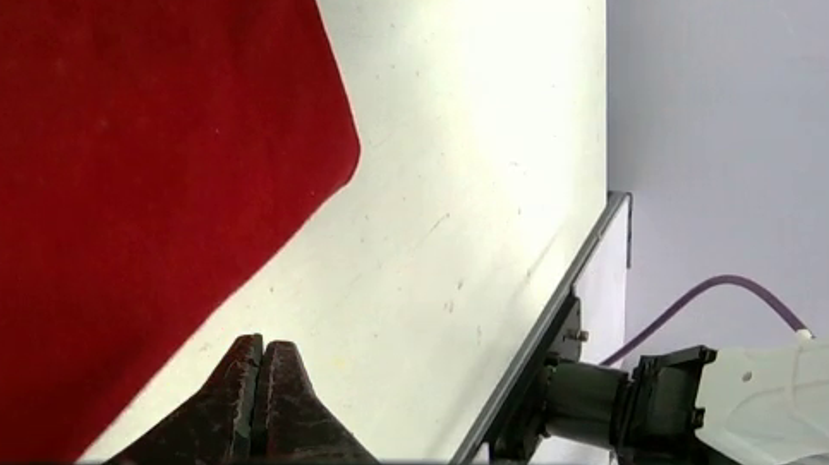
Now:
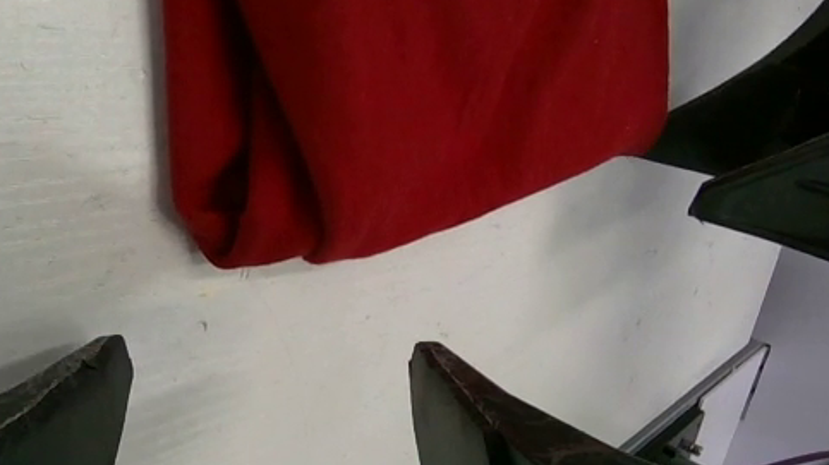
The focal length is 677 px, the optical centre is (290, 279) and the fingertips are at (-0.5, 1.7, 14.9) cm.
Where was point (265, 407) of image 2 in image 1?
out of view
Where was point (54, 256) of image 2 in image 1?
out of view
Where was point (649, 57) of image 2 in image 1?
[314, 98]
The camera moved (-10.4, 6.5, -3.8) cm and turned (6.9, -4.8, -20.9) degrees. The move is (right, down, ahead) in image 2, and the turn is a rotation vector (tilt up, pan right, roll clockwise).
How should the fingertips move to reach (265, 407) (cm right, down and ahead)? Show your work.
Match in image 1: out of view, so can't triangulate
Depth by eye ≈ 20.8 cm
Right of the camera = (x − centre x) × depth ÷ focal length = (265 − 290) × 20.8 ÷ 677 = -0.8 cm
Down from the camera = (y − centre y) × depth ÷ focal length = (407 − 279) × 20.8 ÷ 677 = 3.9 cm
Offset = (right, down, depth) − fingertips = (-0.8, 3.9, 20.8) − (-0.5, 1.7, 14.9) = (-0.3, 2.2, 5.9) cm
If I closed now, would that point be between the fingertips? no
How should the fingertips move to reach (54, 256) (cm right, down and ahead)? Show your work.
Match in image 1: out of view, so can't triangulate
Depth by eye ≈ 14.5 cm
Right of the camera = (x − centre x) × depth ÷ focal length = (54 − 290) × 14.5 ÷ 677 = -5.1 cm
Down from the camera = (y − centre y) × depth ÷ focal length = (256 − 279) × 14.5 ÷ 677 = -0.5 cm
Offset = (right, down, depth) − fingertips = (-5.1, -0.5, 14.5) − (-0.5, 1.7, 14.9) = (-4.6, -2.2, -0.4) cm
If I closed now, would that point be between the fingertips? maybe
